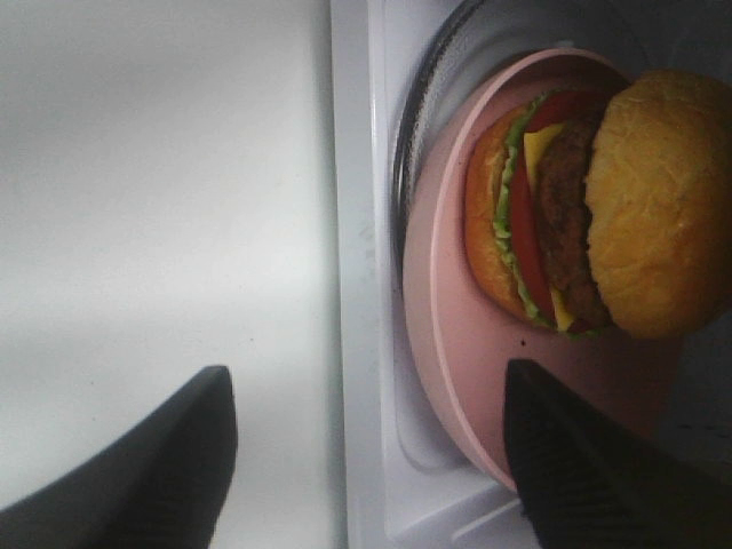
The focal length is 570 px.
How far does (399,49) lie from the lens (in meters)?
0.242

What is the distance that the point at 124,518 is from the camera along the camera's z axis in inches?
2.76

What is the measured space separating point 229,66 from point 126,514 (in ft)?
0.664

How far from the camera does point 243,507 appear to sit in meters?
0.242

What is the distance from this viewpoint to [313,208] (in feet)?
0.881

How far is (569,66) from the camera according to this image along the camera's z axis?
245 mm

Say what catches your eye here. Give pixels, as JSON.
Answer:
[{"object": "glass turntable", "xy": [440, 69]}, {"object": "pink plate", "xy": [458, 344]}]

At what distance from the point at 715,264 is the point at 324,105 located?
172 millimetres

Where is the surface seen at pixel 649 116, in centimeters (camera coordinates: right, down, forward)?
(9.3, -4.5, 19.1)

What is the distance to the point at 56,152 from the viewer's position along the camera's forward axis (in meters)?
0.203

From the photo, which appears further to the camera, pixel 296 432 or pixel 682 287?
pixel 296 432

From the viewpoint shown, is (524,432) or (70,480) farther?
(524,432)

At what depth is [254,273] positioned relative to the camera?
0.252 meters

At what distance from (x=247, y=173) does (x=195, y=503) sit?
6.76 inches

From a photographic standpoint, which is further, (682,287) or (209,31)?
(209,31)

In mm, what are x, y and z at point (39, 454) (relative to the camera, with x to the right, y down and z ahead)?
(-114, 70, 202)

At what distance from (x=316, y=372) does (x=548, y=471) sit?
174mm

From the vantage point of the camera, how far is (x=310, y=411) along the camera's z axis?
267 millimetres
